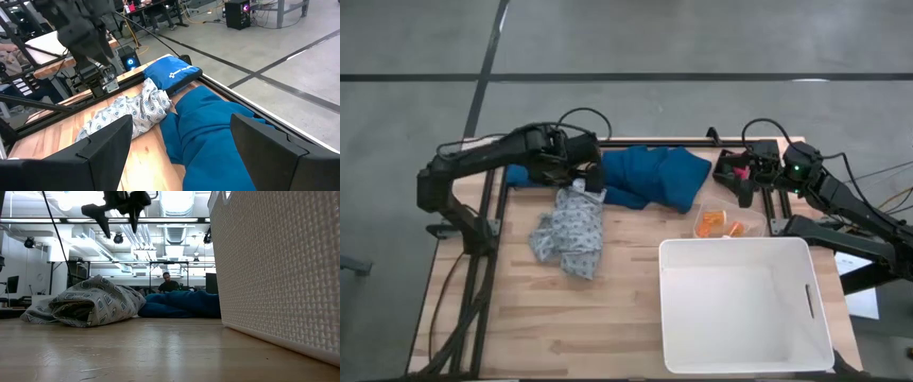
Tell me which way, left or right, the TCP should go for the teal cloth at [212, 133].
It's right for the teal cloth at [212, 133].
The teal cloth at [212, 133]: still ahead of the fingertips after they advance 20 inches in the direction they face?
No.
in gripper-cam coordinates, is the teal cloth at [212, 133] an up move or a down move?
I'd say down.
